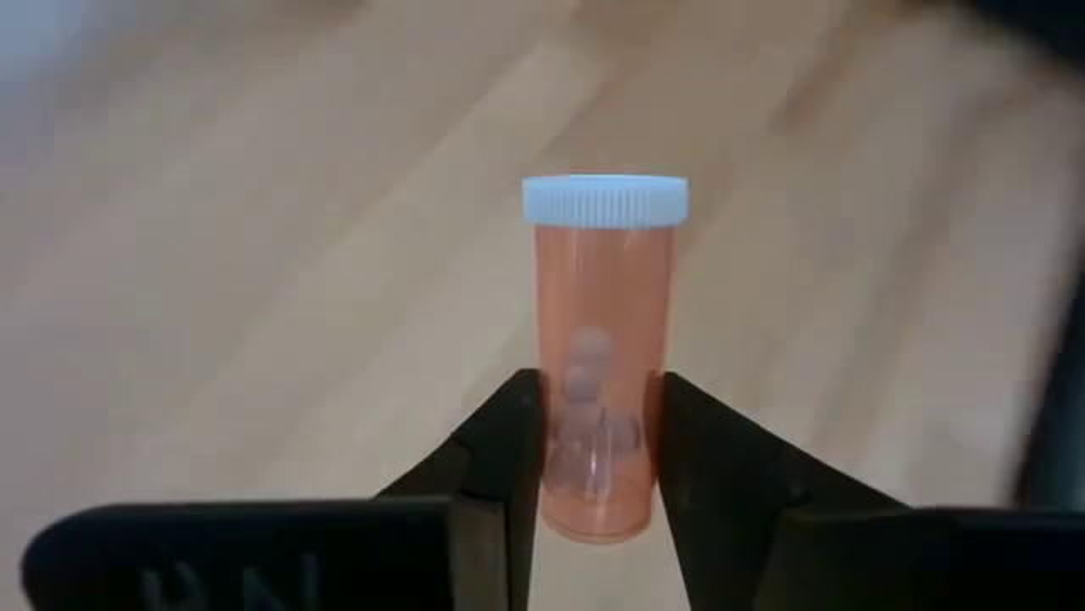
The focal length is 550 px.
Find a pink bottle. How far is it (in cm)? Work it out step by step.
Pixel: (600, 355)
Endpoints: (606, 175), (606, 542)
Size in pixels = 542 - 175 = 367 px
Real size ≈ 6.3 cm
Depth = focal length · real size / size in pixels = 550 · 6.3 / 367 = 9.4 cm
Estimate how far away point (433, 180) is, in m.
0.297
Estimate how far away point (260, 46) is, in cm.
31.1
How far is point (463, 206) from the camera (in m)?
0.295
